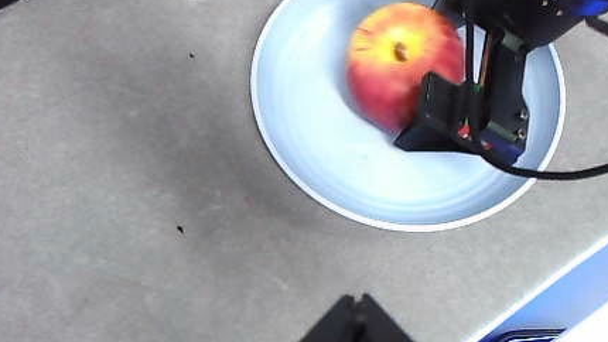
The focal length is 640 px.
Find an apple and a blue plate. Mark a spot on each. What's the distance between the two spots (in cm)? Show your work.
Apple: at (403, 43), depth ≈ 39.2 cm
Blue plate: at (347, 163), depth ≈ 40.5 cm
Offset across the image ≈ 8.1 cm
Depth offset = 40.5 - 39.2 = 1.3 cm
Straight-line distance = √(offset across the image² + depth offset²) = √(8.1² + 1.3²) = 8.2 cm
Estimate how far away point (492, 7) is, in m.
0.326
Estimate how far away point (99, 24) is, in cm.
43.8
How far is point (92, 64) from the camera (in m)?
0.426
